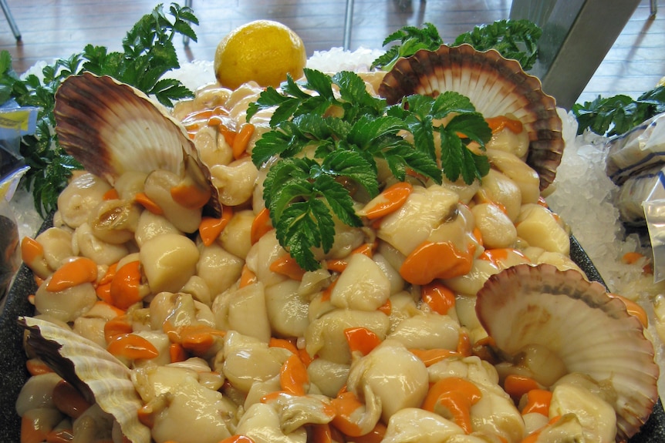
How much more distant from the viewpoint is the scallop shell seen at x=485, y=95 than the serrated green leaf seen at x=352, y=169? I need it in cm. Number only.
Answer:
9.8
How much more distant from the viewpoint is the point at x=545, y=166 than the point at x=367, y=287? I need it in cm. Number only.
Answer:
11.4
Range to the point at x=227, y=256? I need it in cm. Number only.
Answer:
48.1
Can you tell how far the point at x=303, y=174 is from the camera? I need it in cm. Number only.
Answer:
42.7
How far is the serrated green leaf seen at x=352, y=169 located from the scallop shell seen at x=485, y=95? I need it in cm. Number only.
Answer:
14.5
